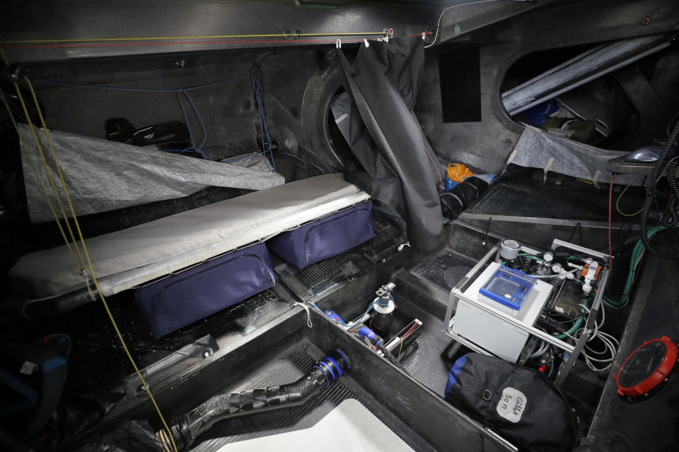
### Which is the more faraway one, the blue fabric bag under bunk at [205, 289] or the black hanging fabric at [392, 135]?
the black hanging fabric

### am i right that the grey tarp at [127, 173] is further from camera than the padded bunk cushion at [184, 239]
yes

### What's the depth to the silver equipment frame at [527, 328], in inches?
60.7 inches

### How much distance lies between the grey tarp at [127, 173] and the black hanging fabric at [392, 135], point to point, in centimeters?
140.8 centimeters

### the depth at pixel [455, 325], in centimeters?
182.4 centimeters

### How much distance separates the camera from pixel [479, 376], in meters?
1.538 meters

